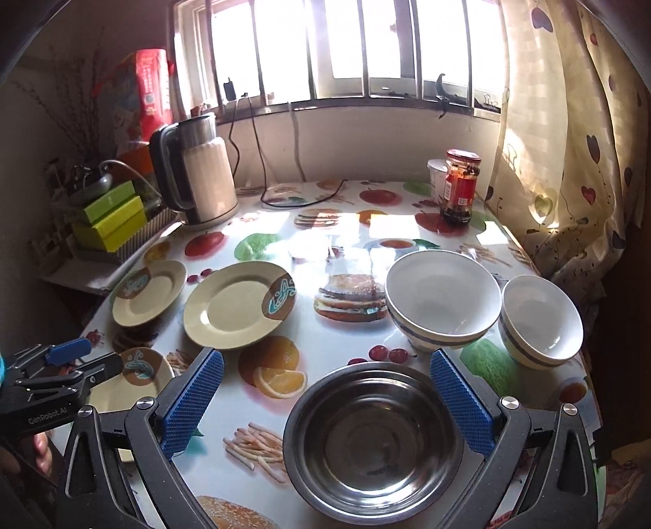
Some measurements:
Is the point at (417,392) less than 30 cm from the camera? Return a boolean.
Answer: True
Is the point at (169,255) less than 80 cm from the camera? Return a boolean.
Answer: True
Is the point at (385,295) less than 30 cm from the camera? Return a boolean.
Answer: True
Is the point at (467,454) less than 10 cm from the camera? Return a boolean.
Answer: False
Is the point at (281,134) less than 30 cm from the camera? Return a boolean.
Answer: False
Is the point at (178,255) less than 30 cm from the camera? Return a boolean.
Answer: False
